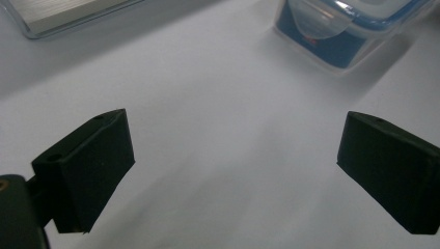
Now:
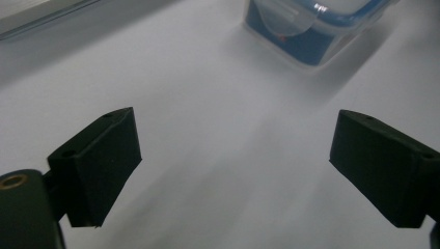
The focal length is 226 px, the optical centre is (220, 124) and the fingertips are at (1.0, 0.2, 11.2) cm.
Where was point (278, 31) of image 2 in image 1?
[310, 34]
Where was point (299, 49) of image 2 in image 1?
[329, 52]
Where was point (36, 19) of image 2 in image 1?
[72, 20]
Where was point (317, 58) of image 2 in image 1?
[346, 61]
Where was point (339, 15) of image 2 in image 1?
[373, 19]
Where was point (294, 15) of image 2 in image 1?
[329, 18]
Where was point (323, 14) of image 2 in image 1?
[358, 17]
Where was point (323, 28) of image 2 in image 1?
[356, 31]
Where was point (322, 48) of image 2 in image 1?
[352, 51]
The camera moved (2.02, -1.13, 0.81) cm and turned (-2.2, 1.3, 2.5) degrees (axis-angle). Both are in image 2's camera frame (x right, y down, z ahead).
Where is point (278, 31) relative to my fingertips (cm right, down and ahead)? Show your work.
Match in image 1: (310, 34)
Lens distortion: small
With the camera's turn undone = (310, 34) rotated by (2.2, -1.3, -2.5) degrees = (301, 21)
Parallax in x = 301 - 278 = 23 px
Pixels from centre = 301 - 220 = 81 px
Depth = (focal length * move right - pixels from centre * move ahead) / parallax = (226 * 2.02 - 81 * 0.81) / 23 = (456.52 - 65.61) / 23 = 390.91 / 23 = 17.0 cm
Right of the camera = (x - centre x) * depth / focal length = (278 - 220) * 17.0 / 226 = 4.4 cm
Down from the camera = (y - centre y) * depth / focal length = (31 - 124) * 17.0 / 226 = -7.0 cm
From the fingertips = (right, down, depth) - fingertips = (4.4, -7.0, 17.0) - (1.0, 0.2, 11.2) = (3.4, -7.2, 5.8) cm
Between the fingers? no
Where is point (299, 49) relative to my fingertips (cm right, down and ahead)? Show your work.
Match in image 1: (329, 52)
Lens distortion: small
With the camera's turn undone = (329, 52) rotated by (2.2, -1.3, -2.5) degrees = (321, 39)
Parallax in x = 321 - 299 = 22 px
Pixels from centre = 321 - 220 = 101 px
Depth = (focal length * move right - pixels from centre * move ahead) / parallax = (226 * 2.02 - 101 * 0.81) / 22 = (456.52 - 81.81) / 22 = 374.71 / 22 = 17.0 cm
Right of the camera = (x - centre x) * depth / focal length = (299 - 220) * 17.0 / 226 = 5.9 cm
Down from the camera = (y - centre y) * depth / focal length = (49 - 124) * 17.0 / 226 = -5.6 cm
From the fingertips = (right, down, depth) - fingertips = (5.9, -5.6, 17.0) - (1.0, 0.2, 11.2) = (4.9, -5.8, 5.8) cm
Between the fingers? no
